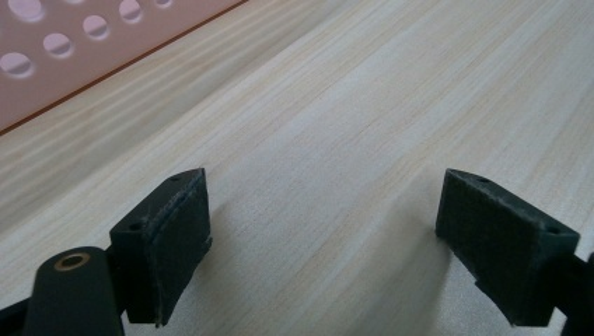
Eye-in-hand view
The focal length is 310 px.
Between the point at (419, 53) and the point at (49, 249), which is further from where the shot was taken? point at (419, 53)
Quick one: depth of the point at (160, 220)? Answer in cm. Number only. 6.5
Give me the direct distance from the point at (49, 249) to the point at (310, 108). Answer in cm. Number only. 10.7
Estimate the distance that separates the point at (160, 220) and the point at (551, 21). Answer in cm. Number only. 20.5
